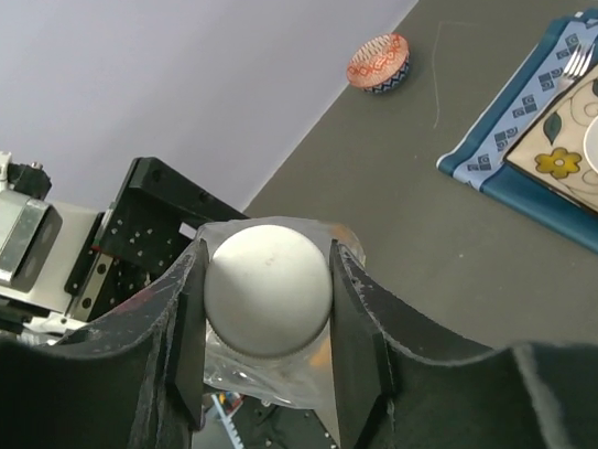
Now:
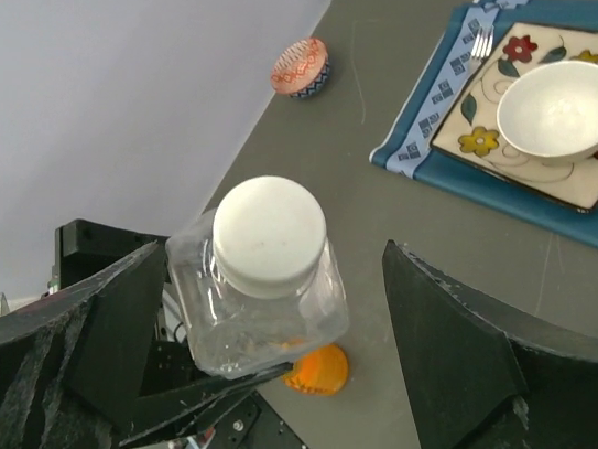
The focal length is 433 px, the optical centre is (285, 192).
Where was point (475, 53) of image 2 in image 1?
[568, 70]
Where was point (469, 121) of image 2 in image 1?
[550, 141]
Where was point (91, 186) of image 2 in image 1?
[161, 151]
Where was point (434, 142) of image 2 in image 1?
[508, 157]
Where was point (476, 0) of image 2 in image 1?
[579, 14]
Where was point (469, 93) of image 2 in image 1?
[555, 111]
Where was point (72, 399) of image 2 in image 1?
on the gripper
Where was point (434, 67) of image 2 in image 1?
[520, 80]
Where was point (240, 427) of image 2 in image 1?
[268, 403]
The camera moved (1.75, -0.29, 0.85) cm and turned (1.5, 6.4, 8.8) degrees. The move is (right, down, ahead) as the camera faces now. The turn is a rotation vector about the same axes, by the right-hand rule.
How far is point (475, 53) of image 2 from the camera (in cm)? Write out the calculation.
Same point in image 1: (568, 70)
Lens distortion: small
With the camera's turn undone = (568, 70) rotated by (-1.5, -6.4, -8.8) degrees = (483, 54)
Parallax in x = 483 − 475 = 8 px, too small to triangulate
Estimated depth ≈ 61.5 cm
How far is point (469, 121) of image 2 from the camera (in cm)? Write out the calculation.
Same point in image 1: (550, 141)
Lens distortion: small
With the camera's turn undone = (550, 141) rotated by (-1.5, -6.4, -8.8) degrees = (478, 121)
Parallax in x = 478 − 469 = 9 px, too small to triangulate
Estimated depth ≈ 57.1 cm
